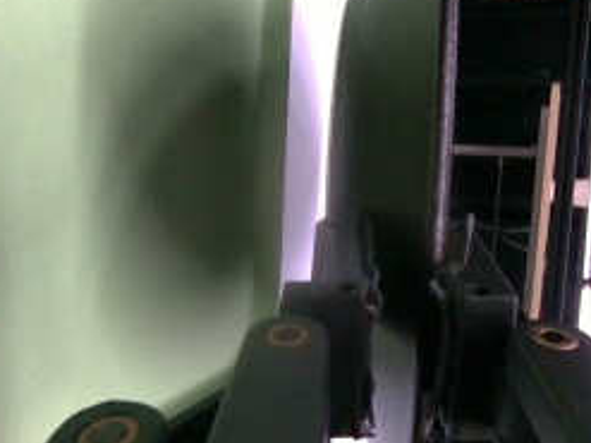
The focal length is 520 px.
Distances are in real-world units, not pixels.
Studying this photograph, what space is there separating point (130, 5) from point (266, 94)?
86 millimetres

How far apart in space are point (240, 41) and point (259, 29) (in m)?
0.018

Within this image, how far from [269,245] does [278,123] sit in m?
0.061

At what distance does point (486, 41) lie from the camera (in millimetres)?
2051

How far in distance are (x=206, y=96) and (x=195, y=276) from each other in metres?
0.076

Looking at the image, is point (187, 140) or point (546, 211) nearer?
point (187, 140)

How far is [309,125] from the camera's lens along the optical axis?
31.5cm

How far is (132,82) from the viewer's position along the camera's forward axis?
18.7cm

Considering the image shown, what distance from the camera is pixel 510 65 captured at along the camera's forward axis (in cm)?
202.1

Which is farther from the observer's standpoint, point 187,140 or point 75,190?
point 187,140

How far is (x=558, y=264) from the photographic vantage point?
1239 mm

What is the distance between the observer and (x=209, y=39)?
0.221 m

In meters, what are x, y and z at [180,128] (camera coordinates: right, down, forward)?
(-0.045, -0.037, 0.211)

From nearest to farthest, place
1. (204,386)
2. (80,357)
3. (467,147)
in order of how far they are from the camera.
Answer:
(80,357), (204,386), (467,147)

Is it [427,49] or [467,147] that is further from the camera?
[467,147]

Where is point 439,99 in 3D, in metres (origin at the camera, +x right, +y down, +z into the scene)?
(0.023, -0.020, 0.083)

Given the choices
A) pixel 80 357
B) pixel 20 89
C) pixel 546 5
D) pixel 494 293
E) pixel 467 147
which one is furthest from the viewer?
pixel 546 5

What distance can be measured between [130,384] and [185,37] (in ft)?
0.442

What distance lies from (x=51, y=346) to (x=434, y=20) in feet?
0.487

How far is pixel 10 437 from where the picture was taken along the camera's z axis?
0.159 metres

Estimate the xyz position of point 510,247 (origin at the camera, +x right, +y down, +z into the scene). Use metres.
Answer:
(0.805, 0.099, 1.879)

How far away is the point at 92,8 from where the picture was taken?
17.0 cm

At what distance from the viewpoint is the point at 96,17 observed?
172 millimetres
